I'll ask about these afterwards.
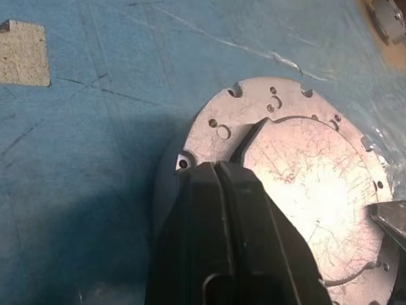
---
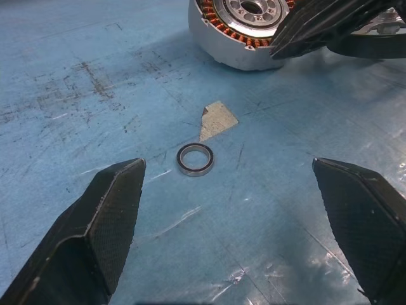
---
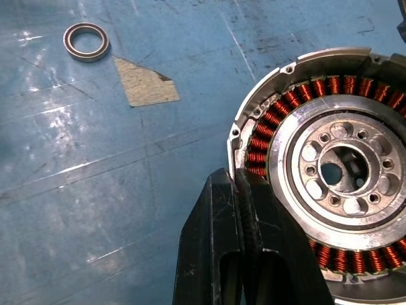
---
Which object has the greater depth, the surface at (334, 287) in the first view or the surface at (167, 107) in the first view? the surface at (167, 107) in the first view
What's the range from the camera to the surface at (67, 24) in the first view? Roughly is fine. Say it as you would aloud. thirteen centimetres
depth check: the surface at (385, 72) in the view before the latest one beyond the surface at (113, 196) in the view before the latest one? yes
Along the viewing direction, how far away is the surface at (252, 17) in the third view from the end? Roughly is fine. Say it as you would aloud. twenty-six centimetres
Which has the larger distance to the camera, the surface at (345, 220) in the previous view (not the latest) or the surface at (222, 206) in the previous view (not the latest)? the surface at (222, 206) in the previous view (not the latest)
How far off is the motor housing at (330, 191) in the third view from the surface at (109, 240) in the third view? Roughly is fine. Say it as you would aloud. nine centimetres
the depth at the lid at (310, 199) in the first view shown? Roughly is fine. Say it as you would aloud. twelve centimetres
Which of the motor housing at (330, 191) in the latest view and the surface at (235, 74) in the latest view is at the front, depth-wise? the motor housing at (330, 191) in the latest view
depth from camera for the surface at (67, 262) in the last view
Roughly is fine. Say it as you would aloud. ten centimetres
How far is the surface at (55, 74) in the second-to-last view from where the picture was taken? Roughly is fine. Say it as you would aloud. nineteen centimetres
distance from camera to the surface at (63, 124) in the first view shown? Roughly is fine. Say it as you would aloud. eleven centimetres
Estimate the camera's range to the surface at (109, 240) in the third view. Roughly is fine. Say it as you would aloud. eleven centimetres
